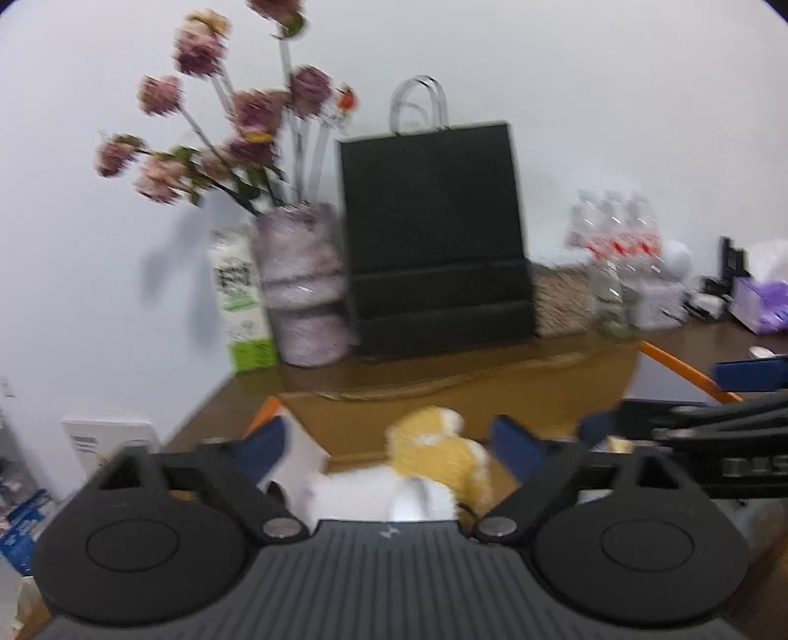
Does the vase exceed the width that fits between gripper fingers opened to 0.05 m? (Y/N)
Y.
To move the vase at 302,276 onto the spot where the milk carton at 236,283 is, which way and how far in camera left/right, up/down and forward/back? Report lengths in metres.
0.117 left, then 0.002 down, then 0.033 forward
